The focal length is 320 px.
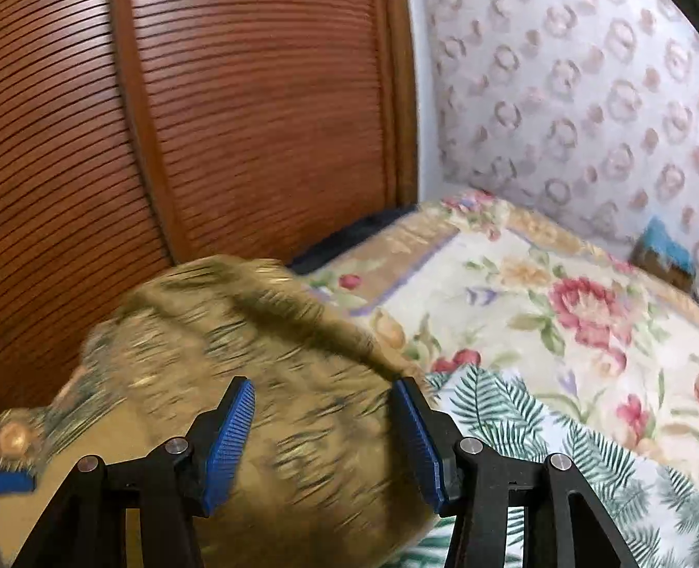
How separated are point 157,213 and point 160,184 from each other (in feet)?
0.185

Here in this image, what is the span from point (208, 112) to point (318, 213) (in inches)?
15.80

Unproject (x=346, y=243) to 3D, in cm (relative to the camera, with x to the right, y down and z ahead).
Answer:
(-0.8, -10.4, 82.1)

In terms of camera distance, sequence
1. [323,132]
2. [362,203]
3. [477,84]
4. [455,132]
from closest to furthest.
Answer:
[323,132] → [362,203] → [477,84] → [455,132]

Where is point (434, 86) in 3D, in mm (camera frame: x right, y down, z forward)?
(410, -925, 1269)

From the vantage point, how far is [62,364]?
1.411ft

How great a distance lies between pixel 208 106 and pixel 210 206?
0.207 meters

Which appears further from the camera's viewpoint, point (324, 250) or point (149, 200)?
point (324, 250)

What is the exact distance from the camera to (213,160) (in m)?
0.562

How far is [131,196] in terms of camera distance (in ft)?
1.529

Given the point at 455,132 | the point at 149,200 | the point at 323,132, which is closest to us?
the point at 149,200

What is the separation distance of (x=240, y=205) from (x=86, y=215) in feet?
1.079

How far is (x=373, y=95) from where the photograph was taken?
32.13 inches

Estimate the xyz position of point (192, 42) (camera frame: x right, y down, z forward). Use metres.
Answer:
(-0.274, -0.453, 0.413)

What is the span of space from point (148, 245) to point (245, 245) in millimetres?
226

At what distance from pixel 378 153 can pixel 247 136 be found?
44.9cm

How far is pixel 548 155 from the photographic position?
1124 millimetres

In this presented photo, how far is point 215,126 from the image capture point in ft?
1.749

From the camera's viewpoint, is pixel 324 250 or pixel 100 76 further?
pixel 324 250

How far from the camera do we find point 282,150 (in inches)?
26.65

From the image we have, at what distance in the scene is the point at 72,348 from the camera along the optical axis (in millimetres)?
443

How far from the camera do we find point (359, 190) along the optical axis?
3.028 ft

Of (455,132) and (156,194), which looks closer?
(156,194)
